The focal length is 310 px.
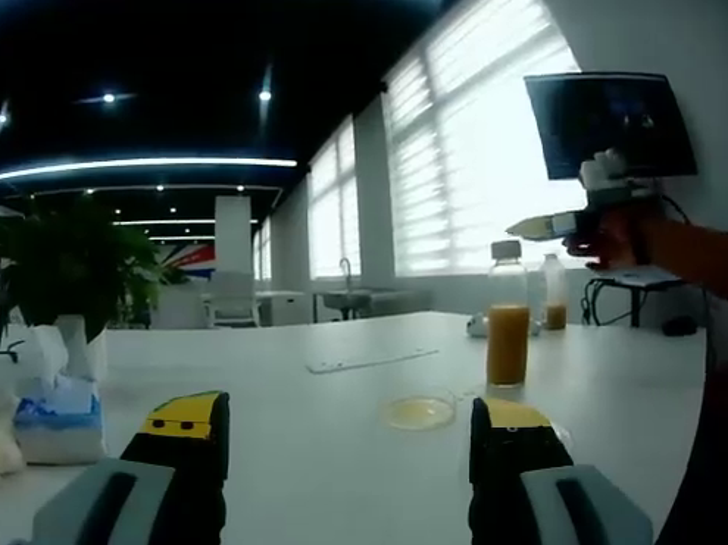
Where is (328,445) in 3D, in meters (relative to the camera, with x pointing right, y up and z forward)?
(-0.038, -0.203, 0.321)

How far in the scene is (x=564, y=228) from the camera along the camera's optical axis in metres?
0.346

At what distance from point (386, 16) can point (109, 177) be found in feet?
13.680

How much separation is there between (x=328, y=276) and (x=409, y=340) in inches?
119.01

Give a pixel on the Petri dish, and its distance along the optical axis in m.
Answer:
[419, 409], 0.412 m

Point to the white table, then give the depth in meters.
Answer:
(302,500), 0.213 meters

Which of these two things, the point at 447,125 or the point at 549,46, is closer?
the point at 549,46

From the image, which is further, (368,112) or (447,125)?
(368,112)

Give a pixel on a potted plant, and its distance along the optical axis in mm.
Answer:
(78, 272), 296 mm

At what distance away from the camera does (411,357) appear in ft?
2.238

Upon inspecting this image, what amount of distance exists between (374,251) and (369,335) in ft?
6.116

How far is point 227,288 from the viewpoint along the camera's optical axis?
2885 millimetres

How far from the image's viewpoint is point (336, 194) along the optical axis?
142.04 inches

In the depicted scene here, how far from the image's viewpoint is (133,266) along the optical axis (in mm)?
393

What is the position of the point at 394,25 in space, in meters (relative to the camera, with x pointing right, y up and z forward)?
(0.321, 2.174, 2.108)

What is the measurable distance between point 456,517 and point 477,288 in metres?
1.640

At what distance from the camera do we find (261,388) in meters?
0.515

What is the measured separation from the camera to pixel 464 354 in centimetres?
66.7

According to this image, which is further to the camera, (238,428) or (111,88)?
(111,88)

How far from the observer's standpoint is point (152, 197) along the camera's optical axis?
164.87 inches
